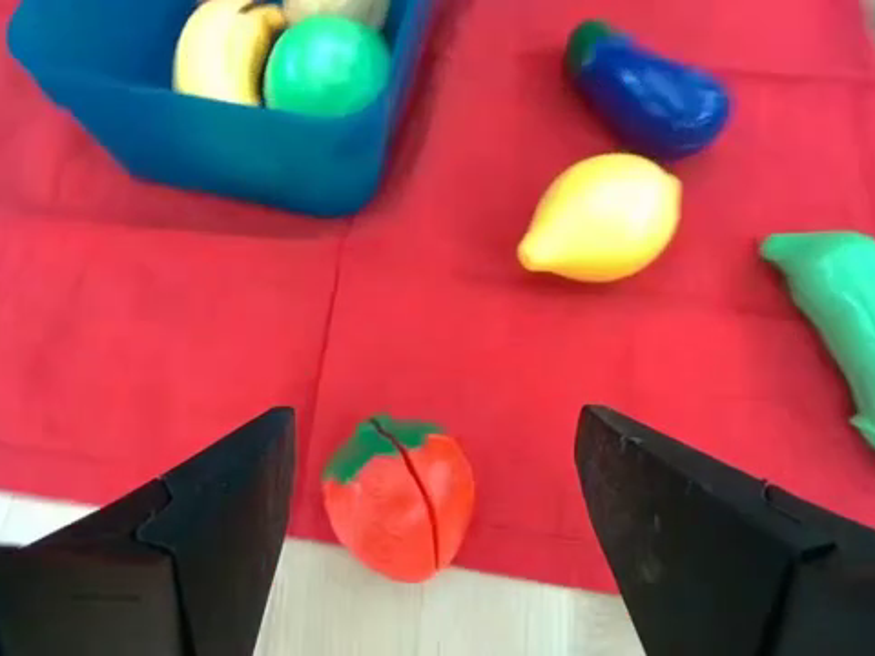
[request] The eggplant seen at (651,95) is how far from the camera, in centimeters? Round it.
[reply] 22 cm.
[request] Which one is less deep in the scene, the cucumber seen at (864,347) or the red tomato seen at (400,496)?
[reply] The red tomato.
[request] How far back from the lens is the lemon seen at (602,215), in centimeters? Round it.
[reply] 19 cm.
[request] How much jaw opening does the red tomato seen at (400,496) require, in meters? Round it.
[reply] 0.04 m.
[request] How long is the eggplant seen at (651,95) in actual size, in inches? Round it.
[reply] 3 in.
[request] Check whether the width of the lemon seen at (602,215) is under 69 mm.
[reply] Yes.
